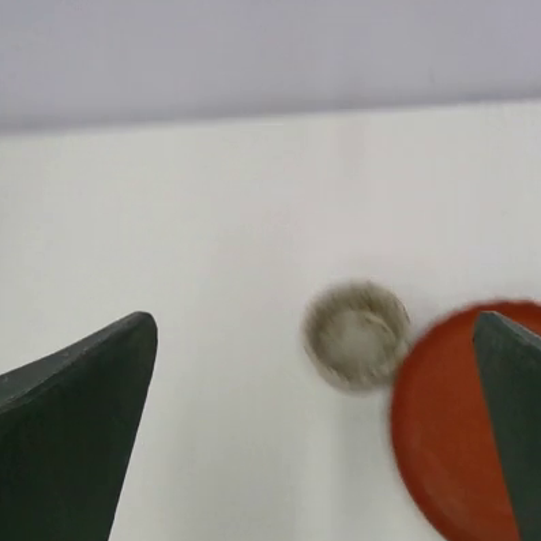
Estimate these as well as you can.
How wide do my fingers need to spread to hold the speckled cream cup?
2.9 inches
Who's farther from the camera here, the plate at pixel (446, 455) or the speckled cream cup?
the speckled cream cup
